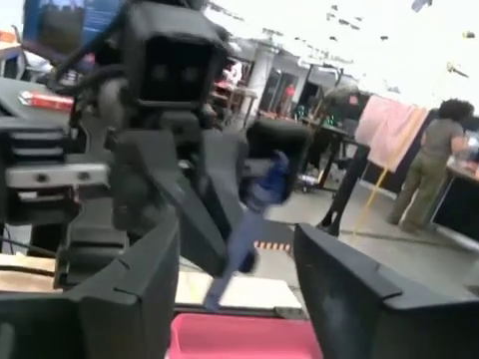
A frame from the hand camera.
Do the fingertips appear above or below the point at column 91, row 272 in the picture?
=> above
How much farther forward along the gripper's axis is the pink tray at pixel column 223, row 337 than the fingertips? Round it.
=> 27 centimeters
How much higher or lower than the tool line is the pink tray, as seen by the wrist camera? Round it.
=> down 33 centimeters
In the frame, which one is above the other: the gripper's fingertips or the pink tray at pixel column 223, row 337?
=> the gripper's fingertips
